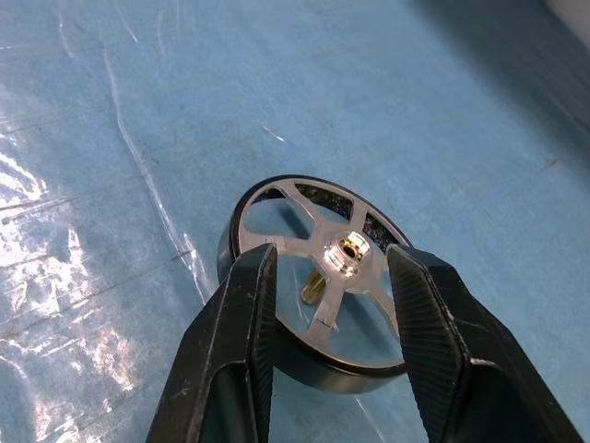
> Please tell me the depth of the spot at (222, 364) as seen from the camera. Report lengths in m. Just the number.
0.059
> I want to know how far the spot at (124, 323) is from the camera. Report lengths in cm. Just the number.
12.3
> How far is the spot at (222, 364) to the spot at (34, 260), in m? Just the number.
0.099
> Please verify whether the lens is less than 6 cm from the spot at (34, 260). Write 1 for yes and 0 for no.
0
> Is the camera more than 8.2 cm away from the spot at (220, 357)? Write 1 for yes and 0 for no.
0
